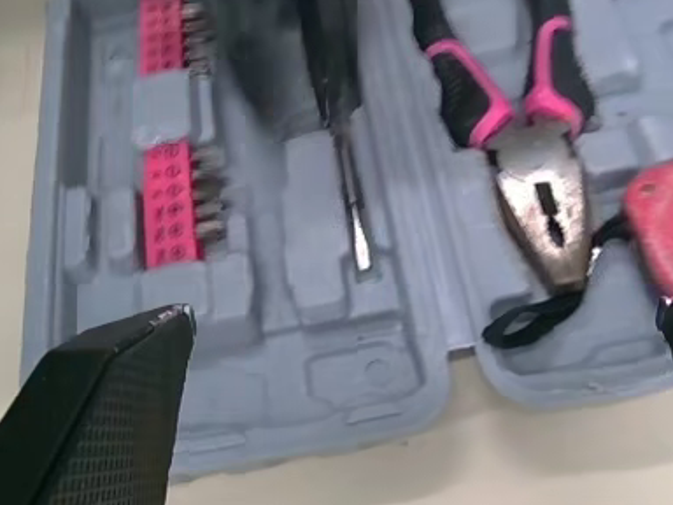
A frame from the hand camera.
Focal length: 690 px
the screwdriver at pixel (354, 209) camera range = 21.3 centimeters
the spot at (51, 192) or the spot at (242, 426) farther away = the spot at (51, 192)
the spot at (205, 448) depth from viewpoint = 18.0 centimeters
camera depth of the spot at (645, 160) = 20.8 centimeters
